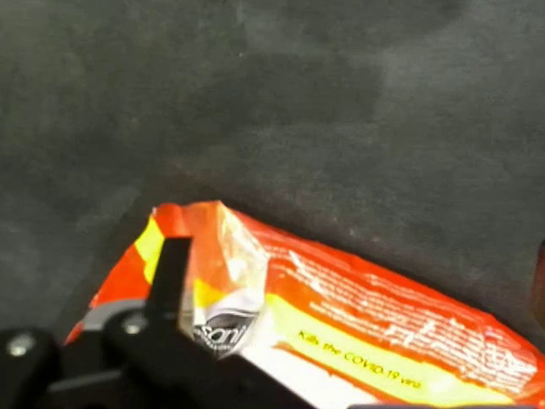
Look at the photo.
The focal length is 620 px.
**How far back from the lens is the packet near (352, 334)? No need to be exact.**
The packet near (352, 334) lies at roughly 323 mm from the camera.

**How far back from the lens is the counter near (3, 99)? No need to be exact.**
The counter near (3, 99) lies at roughly 303 mm from the camera.

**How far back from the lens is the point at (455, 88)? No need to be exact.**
The point at (455, 88) lies at roughly 292 mm from the camera.

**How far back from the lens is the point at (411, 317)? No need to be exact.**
The point at (411, 317) lies at roughly 335 mm from the camera.

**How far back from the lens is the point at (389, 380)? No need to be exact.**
The point at (389, 380) lies at roughly 329 mm from the camera.

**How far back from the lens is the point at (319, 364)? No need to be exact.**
The point at (319, 364) lies at roughly 318 mm from the camera.

